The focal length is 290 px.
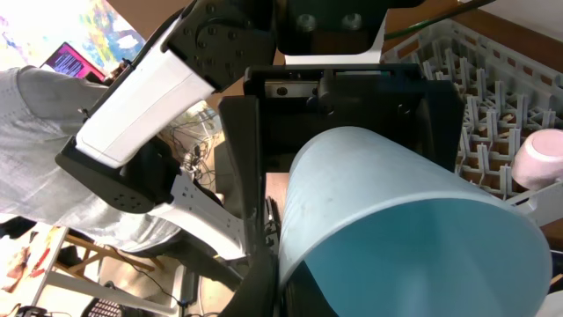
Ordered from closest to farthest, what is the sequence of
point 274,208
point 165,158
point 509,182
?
1. point 165,158
2. point 509,182
3. point 274,208

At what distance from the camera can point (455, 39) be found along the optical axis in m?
0.676

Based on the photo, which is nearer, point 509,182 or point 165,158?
point 165,158

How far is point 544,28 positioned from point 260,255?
33.77 inches

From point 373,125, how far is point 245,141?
7.2cm

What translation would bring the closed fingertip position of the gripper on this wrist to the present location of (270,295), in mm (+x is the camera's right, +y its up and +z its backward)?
(-2, 3, 30)

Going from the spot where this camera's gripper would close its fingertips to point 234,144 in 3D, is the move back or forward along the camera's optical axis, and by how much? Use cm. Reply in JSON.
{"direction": "forward", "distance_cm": 3.9}

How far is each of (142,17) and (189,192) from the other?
50.2 cm

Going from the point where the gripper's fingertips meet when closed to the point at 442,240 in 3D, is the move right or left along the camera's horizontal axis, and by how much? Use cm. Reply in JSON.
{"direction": "right", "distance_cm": 6.4}

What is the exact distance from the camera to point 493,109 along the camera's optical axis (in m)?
0.584

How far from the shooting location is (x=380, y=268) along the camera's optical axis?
0.121 m

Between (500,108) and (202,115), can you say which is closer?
(500,108)

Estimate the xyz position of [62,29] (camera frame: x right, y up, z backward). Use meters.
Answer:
(-1.475, 0.870, -1.922)

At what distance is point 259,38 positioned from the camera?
0.630 ft

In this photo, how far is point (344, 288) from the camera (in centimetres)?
11.5

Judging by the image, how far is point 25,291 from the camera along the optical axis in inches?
48.20

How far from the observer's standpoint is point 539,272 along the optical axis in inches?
2.96

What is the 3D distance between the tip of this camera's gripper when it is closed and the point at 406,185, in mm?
49

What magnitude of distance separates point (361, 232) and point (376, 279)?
0.020 meters

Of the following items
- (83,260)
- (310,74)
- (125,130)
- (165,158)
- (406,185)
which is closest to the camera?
(406,185)

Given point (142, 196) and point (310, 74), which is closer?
point (310, 74)

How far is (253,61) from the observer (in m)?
0.204

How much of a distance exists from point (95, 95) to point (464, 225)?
0.709 meters

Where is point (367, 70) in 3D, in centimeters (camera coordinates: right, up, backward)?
(4.7, 4.6, -15.0)

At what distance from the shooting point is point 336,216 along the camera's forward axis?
0.068 meters

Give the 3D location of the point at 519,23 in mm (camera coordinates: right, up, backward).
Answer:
(577, 321, -679)

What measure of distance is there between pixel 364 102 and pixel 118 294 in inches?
72.82
